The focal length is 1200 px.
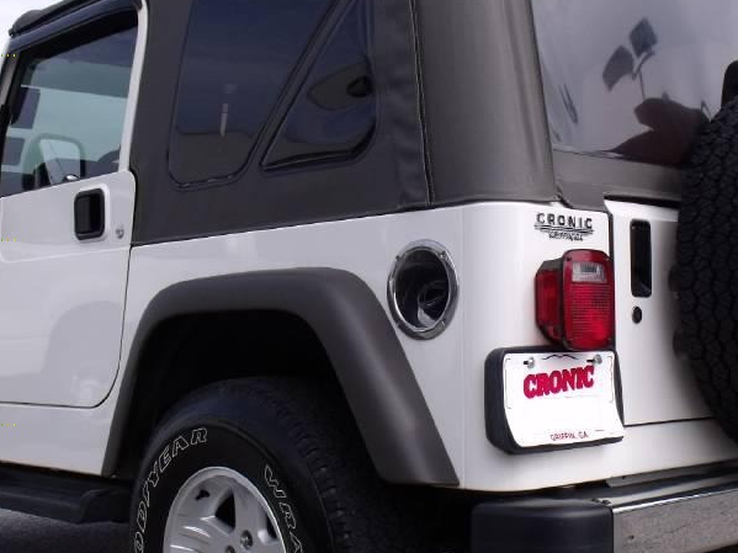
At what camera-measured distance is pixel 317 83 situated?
306 cm

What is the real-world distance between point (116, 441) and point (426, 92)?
1412mm

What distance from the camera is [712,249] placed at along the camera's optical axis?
2747 millimetres

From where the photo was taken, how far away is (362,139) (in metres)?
2.89

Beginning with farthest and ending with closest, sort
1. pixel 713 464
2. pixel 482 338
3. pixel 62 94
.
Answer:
pixel 62 94 → pixel 713 464 → pixel 482 338

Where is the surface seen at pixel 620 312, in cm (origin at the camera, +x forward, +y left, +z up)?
(277, -58, -8)

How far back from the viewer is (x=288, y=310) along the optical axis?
2.84m

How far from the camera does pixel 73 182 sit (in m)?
3.86

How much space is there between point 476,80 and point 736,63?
0.98m

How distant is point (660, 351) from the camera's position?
2863 millimetres

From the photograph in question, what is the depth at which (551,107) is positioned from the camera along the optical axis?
2.82m

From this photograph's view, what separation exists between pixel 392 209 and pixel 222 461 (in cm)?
75

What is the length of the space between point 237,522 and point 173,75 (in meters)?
1.35

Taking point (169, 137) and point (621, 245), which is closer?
point (621, 245)

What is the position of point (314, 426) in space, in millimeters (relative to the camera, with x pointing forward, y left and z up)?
(2788, 125, -348)

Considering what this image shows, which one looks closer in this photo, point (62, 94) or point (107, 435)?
point (107, 435)

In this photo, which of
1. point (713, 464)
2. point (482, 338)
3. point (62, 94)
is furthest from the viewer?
point (62, 94)

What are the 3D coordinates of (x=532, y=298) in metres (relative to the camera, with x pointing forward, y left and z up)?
(2.59, -0.35, -0.05)

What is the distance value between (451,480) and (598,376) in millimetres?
424

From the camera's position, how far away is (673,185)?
119 inches

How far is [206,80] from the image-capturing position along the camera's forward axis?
342cm

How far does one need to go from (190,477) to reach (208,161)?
873 millimetres

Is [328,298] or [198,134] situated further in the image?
[198,134]
